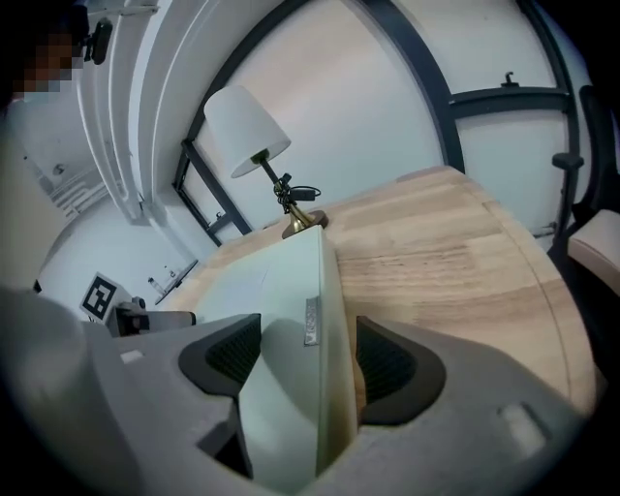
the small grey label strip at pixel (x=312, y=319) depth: 3.6in
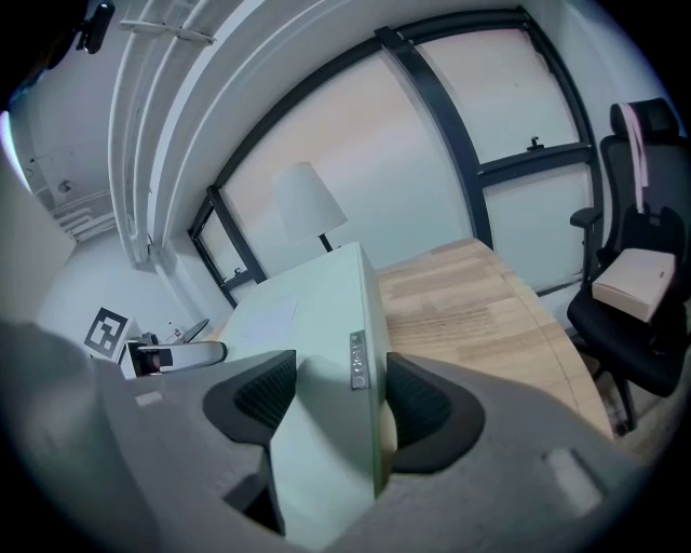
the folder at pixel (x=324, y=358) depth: 3.9in
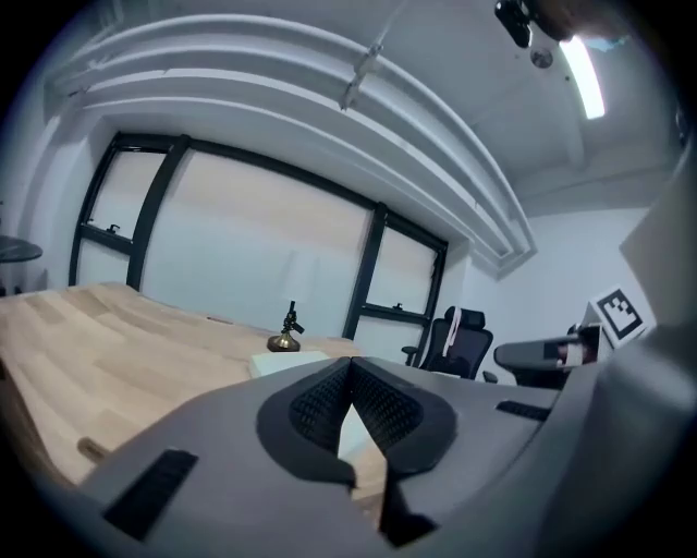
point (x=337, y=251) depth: 47.2in
